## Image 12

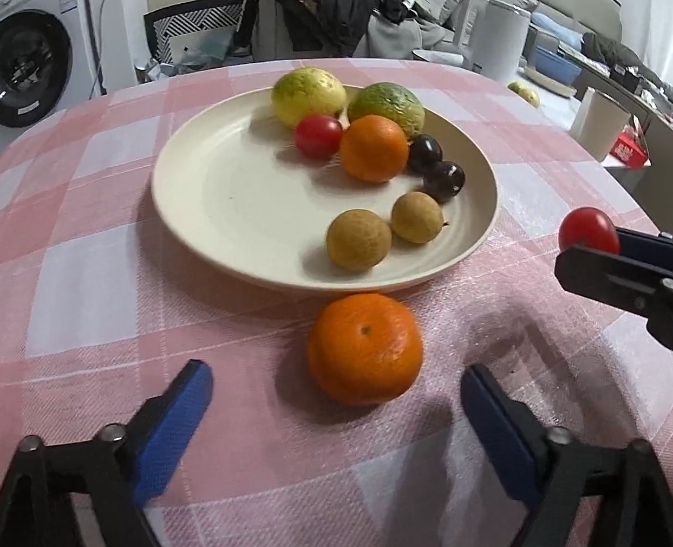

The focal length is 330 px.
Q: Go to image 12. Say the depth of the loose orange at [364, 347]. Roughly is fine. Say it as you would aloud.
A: One hundred three millimetres
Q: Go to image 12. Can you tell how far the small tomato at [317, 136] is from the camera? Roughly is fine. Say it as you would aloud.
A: One hundred ninety millimetres
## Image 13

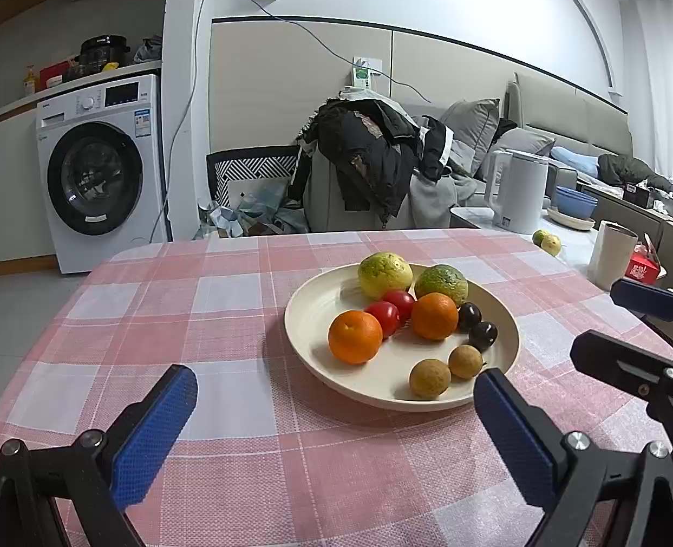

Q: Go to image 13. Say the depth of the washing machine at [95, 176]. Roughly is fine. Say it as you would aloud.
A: One thousand one hundred ninety millimetres
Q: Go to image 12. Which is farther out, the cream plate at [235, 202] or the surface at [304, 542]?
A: The cream plate at [235, 202]
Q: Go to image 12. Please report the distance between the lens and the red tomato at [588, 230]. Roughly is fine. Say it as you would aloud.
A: One hundred two millimetres
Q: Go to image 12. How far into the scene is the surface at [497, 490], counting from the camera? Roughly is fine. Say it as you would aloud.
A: Ninety-eight millimetres
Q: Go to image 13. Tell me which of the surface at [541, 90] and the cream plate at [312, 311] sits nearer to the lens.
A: The cream plate at [312, 311]
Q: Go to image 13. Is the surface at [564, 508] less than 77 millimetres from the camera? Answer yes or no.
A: Yes
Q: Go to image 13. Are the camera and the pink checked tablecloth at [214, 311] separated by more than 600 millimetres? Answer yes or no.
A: No
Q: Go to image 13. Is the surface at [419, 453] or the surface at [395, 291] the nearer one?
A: The surface at [419, 453]
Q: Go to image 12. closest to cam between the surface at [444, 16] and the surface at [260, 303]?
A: The surface at [260, 303]
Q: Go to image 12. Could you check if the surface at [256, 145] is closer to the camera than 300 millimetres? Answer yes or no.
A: Yes
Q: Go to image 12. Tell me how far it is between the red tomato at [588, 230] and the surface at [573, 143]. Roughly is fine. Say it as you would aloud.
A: Three hundred six millimetres
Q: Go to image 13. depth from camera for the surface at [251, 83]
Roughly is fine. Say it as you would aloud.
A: One thousand six hundred thirty-three millimetres
